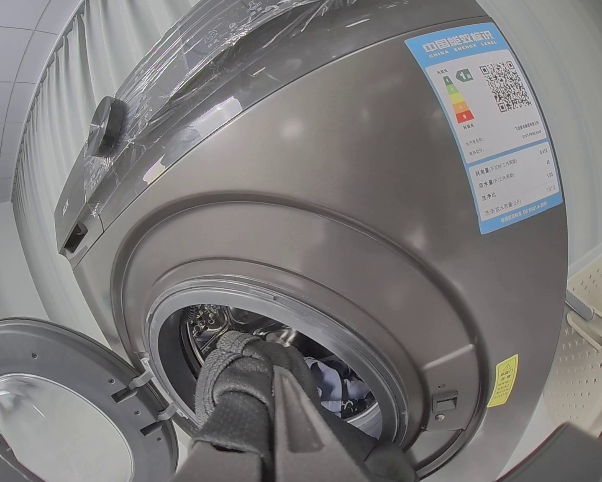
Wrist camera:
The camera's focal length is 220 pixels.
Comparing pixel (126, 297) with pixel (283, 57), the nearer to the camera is pixel (283, 57).
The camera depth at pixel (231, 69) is four inches.
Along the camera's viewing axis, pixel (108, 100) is five inches out.
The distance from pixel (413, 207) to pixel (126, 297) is thirteen inches.
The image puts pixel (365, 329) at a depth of six inches.
